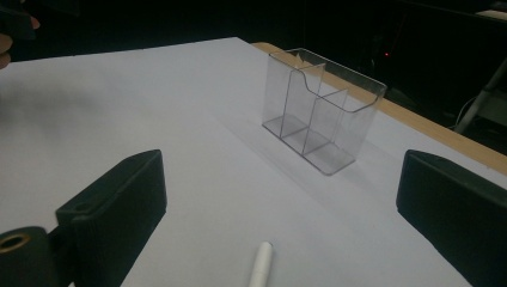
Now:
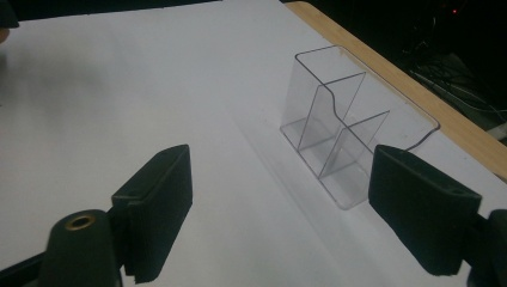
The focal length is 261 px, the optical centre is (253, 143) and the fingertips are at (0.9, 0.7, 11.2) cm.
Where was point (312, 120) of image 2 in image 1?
[288, 116]
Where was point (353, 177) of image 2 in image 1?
[330, 152]
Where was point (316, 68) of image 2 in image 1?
[287, 61]
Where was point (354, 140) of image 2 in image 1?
[328, 105]
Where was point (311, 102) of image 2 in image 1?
[287, 87]
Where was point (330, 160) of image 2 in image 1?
[308, 142]
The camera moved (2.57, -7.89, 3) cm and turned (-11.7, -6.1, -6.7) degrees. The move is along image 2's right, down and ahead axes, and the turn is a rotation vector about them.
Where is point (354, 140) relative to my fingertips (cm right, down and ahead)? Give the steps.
Same point in image 1: (328, 105)
Lens distortion: small
Corrected for the turn = (328, 105) rotated by (11.7, 6.1, 6.7) degrees = (372, 57)
Shift in y = 57 - 140 = -83 px
Pixels from centre = 57 - 143 = -86 px
Depth = (focal length * move down - pixels from centre * move ahead) / shift = (261 * (-7.89) - (-86) * 3) / (-83) = (-2059.29 - (-258)) / (-83) = -1801.29 / (-83) = 21.7 cm
Right of the camera = (x - centre x) * depth / focal length = (354 - 253) * 21.7 / 261 = 8.4 cm
Down from the camera = (y - centre y) * depth / focal length = (140 - 143) * 21.7 / 261 = -0.2 cm
From the fingertips = (right, down, depth) - fingertips = (8.4, -0.2, 21.7) - (0.9, 0.7, 11.2) = (7.5, -0.9, 10.5) cm
Between the fingers? no
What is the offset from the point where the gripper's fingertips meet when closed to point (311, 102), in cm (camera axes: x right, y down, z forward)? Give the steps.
Same point in image 1: (287, 87)
Lens distortion: small
Corrected for the turn = (287, 87) rotated by (11.7, 6.1, 6.7) degrees = (329, 33)
Shift in y = 33 - 102 = -69 px
Pixels from centre = 33 - 143 = -110 px
Depth = (focal length * move down - pixels from centre * move ahead) / shift = (261 * (-7.89) - (-110) * 3) / (-69) = (-2059.29 - (-330)) / (-69) = -1729.29 / (-69) = 25.1 cm
Right of the camera = (x - centre x) * depth / focal length = (311 - 253) * 25.1 / 261 = 5.6 cm
Down from the camera = (y - centre y) * depth / focal length = (102 - 143) * 25.1 / 261 = -3.9 cm
From the fingertips = (right, down, depth) - fingertips = (5.6, -3.9, 25.1) - (0.9, 0.7, 11.2) = (4.7, -4.6, 13.9) cm
Between the fingers? no
